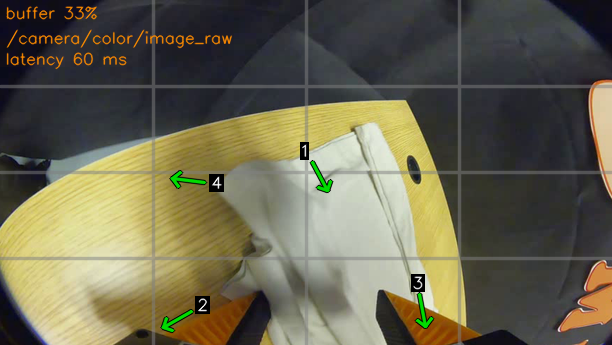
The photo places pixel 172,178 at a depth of 0.133m.
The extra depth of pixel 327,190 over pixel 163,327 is 0.115m.
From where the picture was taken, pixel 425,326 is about 0.072m away.
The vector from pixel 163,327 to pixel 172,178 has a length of 0.111m.
